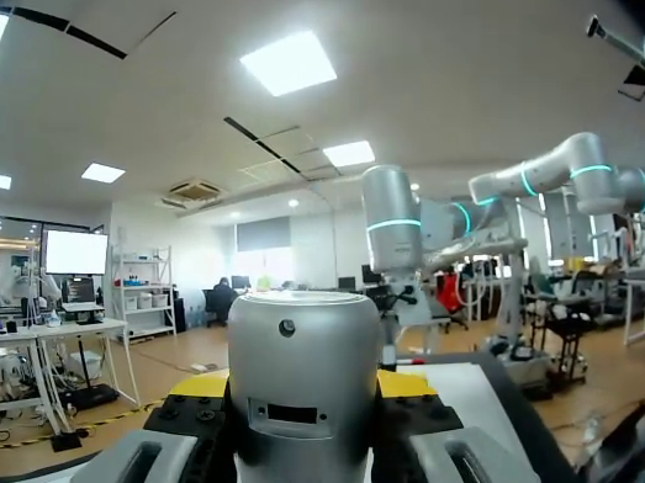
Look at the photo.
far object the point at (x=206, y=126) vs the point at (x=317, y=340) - the point at (x=206, y=126)
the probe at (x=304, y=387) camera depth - 7 cm
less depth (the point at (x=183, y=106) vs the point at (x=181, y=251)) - the point at (x=183, y=106)
